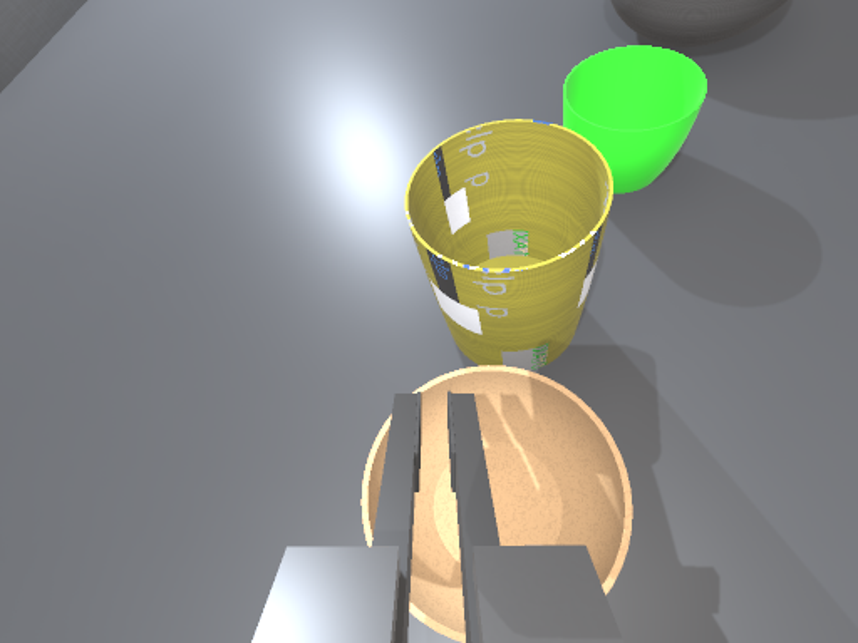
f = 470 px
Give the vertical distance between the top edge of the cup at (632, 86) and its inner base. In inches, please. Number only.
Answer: 2.0
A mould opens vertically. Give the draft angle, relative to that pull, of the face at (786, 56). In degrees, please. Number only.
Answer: 90
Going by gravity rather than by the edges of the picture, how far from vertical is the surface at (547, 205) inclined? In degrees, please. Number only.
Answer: 2
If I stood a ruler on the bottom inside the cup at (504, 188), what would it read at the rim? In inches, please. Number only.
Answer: 3.4
